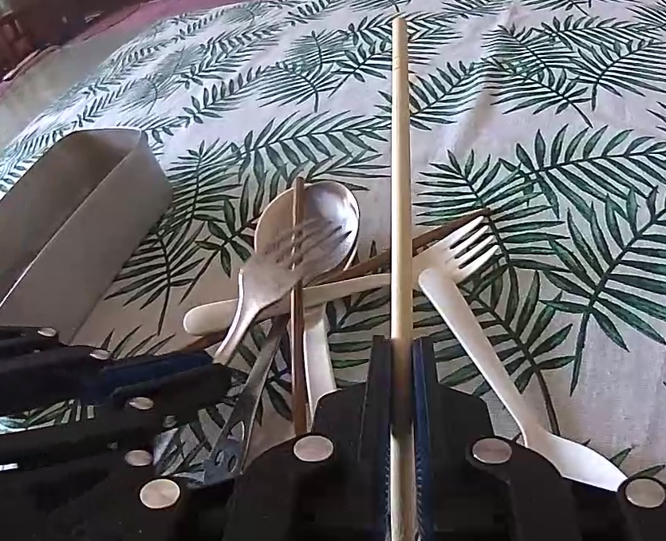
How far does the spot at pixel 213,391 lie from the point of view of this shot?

Roughly 18.8 centimeters.

